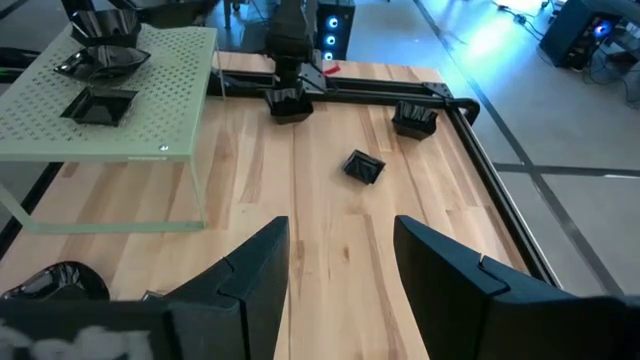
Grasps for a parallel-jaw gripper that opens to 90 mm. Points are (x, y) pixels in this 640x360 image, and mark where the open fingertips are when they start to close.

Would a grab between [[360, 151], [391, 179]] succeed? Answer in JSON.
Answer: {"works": false, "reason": "slips"}

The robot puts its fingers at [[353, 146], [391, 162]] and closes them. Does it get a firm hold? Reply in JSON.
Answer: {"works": false, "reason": "misses"}

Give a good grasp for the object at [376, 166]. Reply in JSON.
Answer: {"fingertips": [[342, 160], [383, 180]]}

